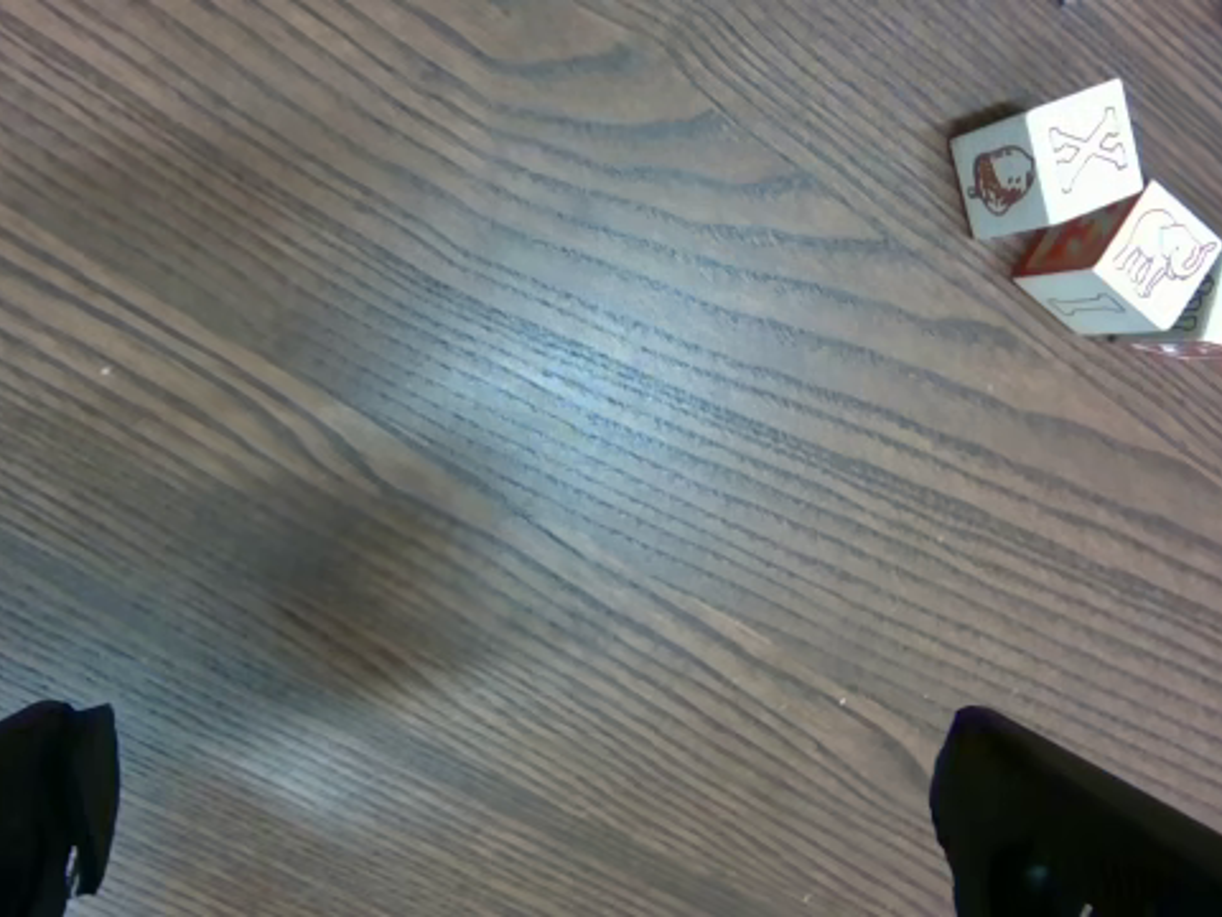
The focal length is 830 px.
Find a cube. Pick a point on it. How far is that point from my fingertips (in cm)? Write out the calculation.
Where the fingertips would meet: pixel (486, 752), depth: about 9.5 cm
Cube: pixel (1047, 166), depth: about 21.5 cm
Forward = object depth - fingertip depth = 21.5 - 9.5 = 12.0 cm
Right of the fingertips: about 14.6 cm
Down from the fingertips: about -11.1 cm
Total distance = sqrt(forward^2 + right^2 + down^2) = sqrt(12.0^2 + 14.6^2 + (-11.1)^2) = 21.9 cm
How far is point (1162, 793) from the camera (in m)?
0.283
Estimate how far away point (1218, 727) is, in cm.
28.4
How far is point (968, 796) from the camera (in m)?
0.088
